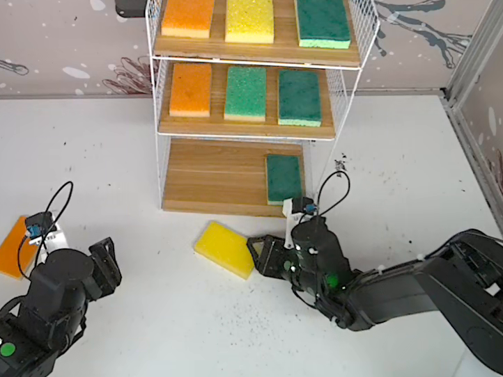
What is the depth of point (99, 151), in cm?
112.8
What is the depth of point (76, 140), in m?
1.148
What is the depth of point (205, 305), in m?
0.904
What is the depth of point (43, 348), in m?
0.575
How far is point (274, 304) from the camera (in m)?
0.905
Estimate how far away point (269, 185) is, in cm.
102.9
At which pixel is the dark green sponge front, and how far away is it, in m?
(299, 91), 0.861 m
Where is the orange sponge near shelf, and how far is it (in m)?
(189, 93), 0.873 m
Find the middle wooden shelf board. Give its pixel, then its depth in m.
(216, 124), 0.858 m
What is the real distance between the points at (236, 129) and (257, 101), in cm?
5.9
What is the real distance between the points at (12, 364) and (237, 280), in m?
0.479
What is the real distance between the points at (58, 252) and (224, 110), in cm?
36.8
